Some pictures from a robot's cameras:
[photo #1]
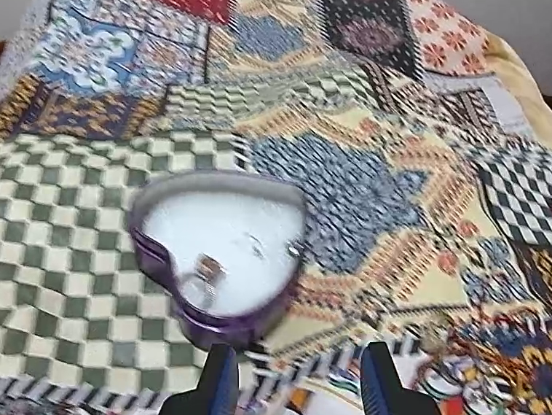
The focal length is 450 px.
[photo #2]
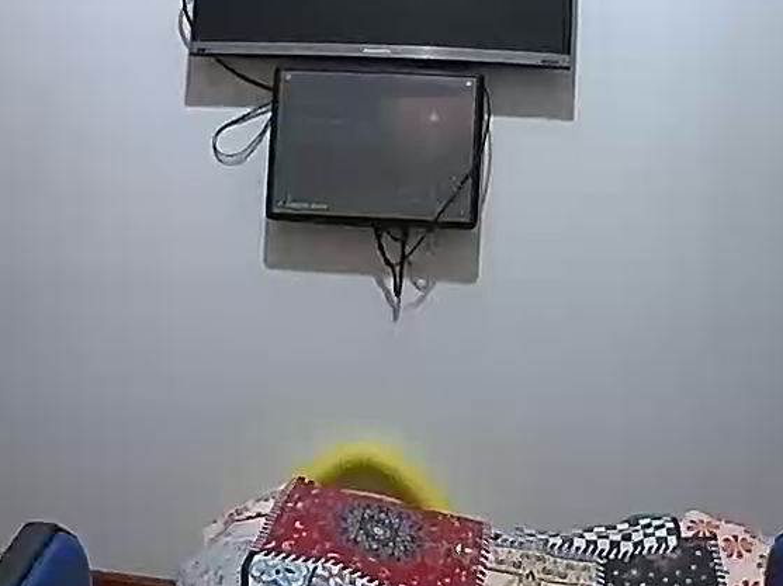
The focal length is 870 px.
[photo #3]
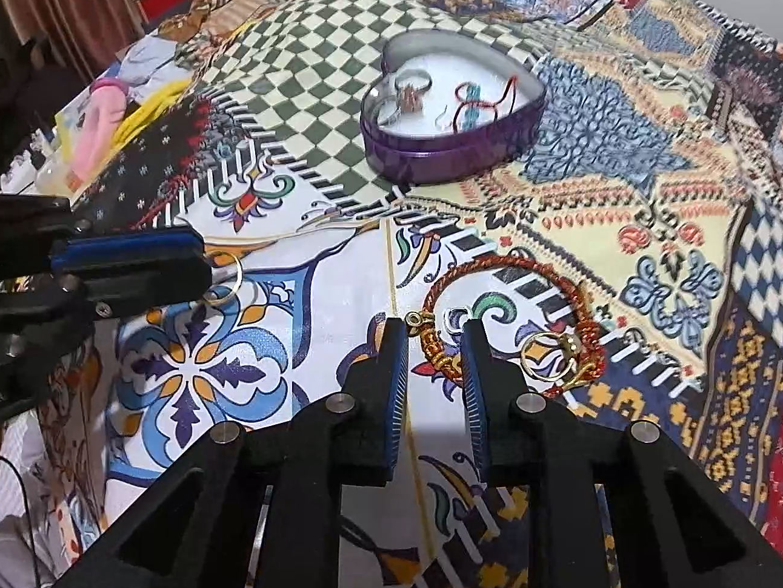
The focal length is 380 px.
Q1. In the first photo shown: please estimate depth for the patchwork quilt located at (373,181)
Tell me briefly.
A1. Approximately 31.9 centimeters.

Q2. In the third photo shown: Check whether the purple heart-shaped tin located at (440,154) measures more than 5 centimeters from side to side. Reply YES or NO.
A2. YES

